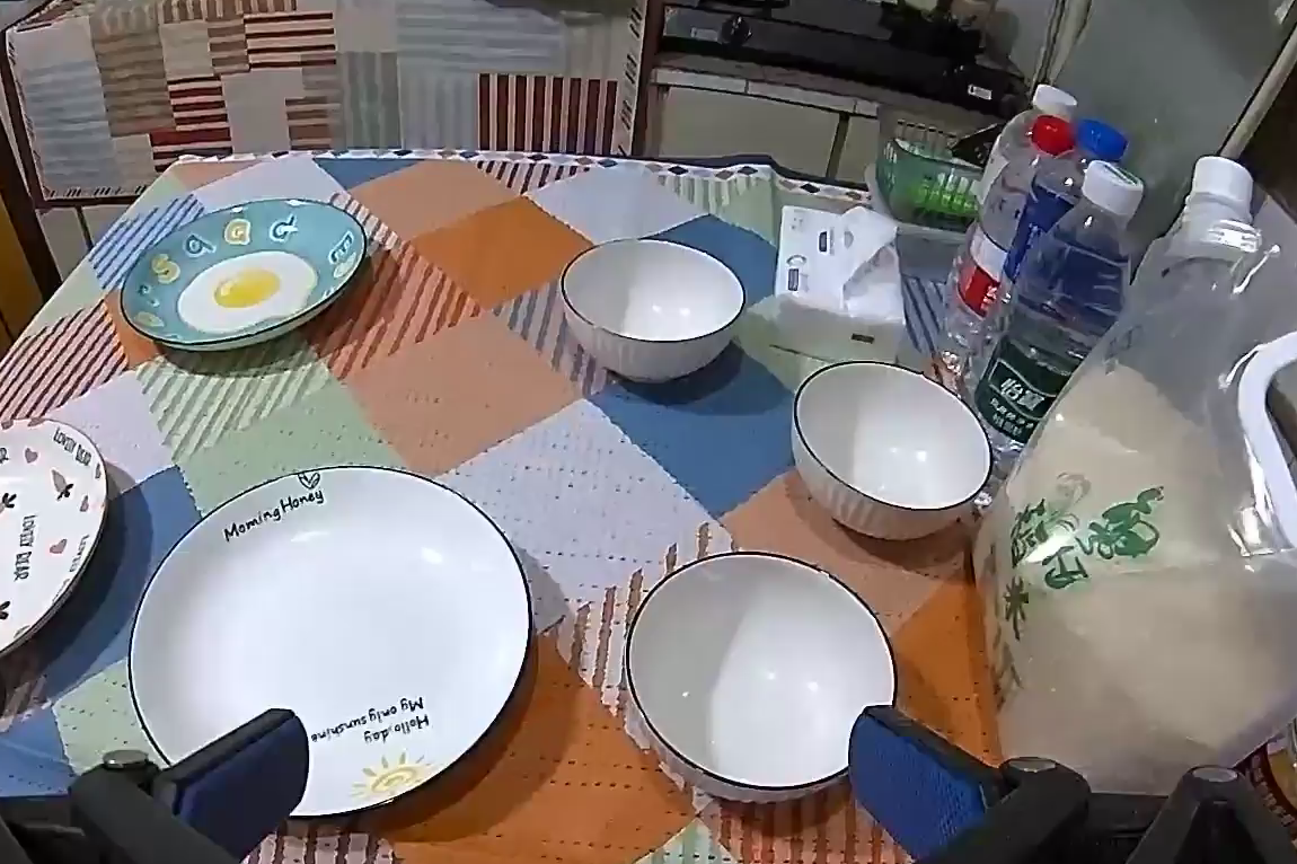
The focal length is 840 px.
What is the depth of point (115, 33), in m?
1.274
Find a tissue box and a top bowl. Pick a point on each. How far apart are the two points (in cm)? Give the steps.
Tissue box: at (827, 250), depth ≈ 57.4 cm
Top bowl: at (652, 306), depth ≈ 57.9 cm
Offset across the image ≈ 13.8 cm
Depth offset = 57.9 − 57.4 = 0.5 cm
Distance = √(offset across the image² + depth offset²) = √(13.8² + 0.5²) = 13.8 cm
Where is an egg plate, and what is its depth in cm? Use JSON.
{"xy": [238, 275], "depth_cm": 62.2}
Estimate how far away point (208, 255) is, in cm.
63.3
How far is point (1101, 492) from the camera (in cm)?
31.8
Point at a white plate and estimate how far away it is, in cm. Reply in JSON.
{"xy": [363, 601], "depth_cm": 42.8}
